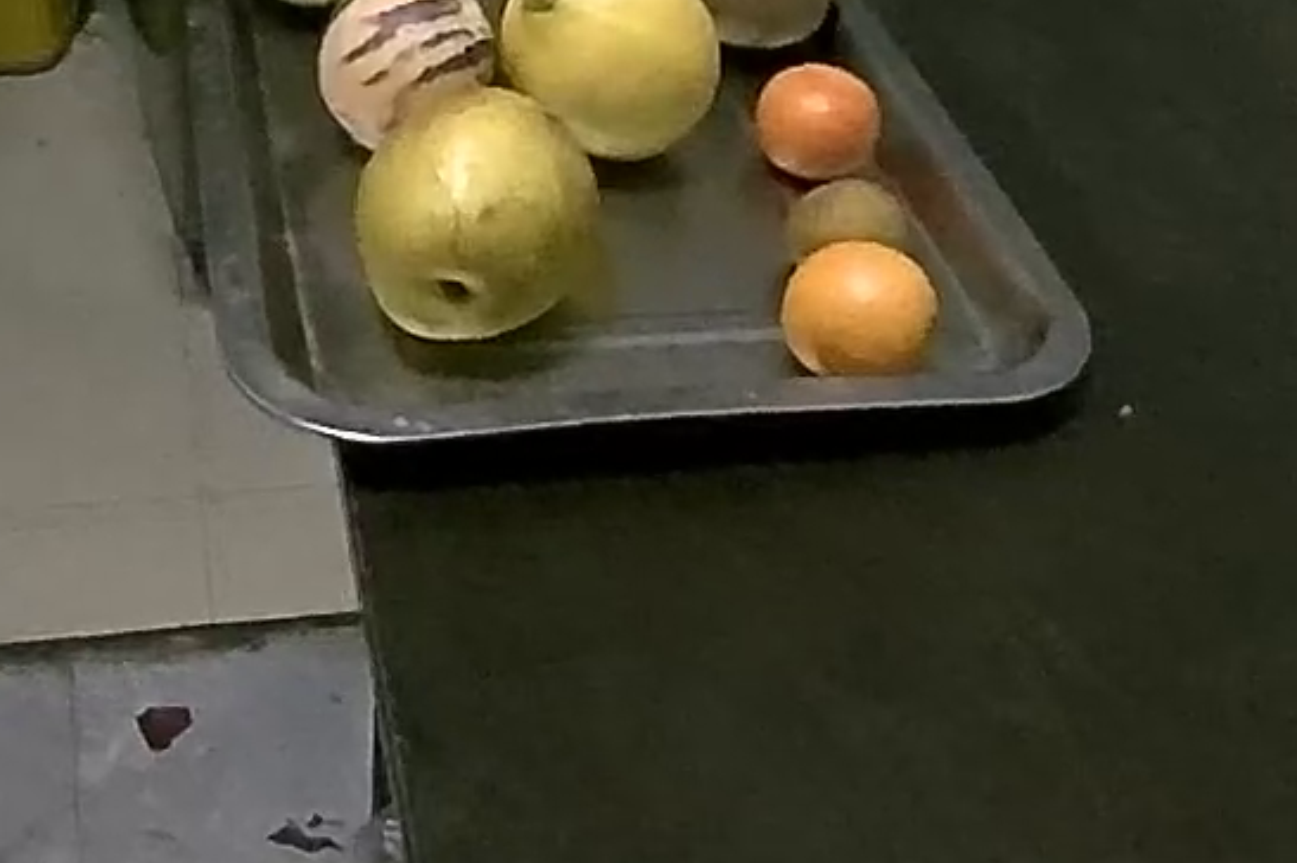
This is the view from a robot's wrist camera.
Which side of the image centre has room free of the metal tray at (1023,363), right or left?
Left

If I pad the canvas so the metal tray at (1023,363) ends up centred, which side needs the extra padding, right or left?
Right

